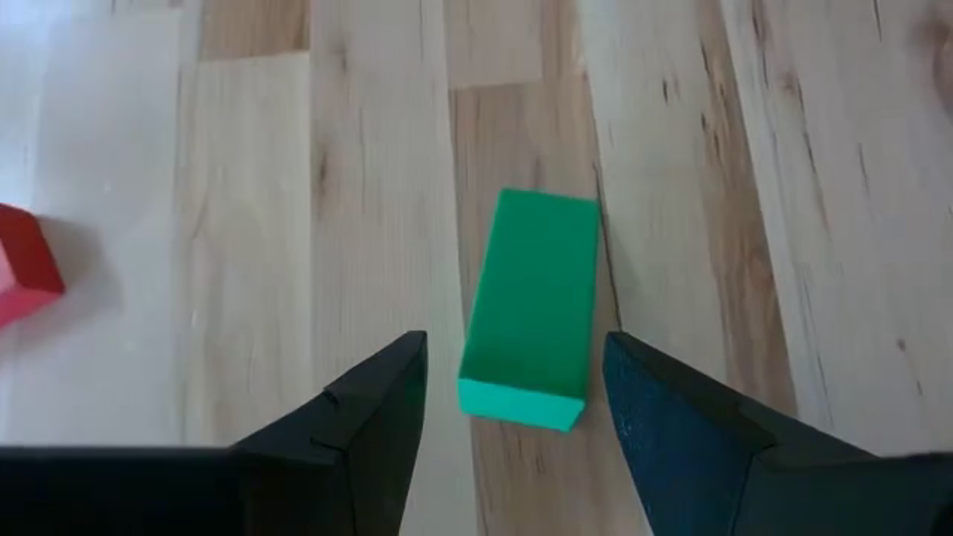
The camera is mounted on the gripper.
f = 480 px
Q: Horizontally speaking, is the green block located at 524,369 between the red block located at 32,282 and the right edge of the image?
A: Yes
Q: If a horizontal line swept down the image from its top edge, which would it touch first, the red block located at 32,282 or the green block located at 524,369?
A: The red block
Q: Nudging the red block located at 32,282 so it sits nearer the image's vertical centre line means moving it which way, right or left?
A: Right
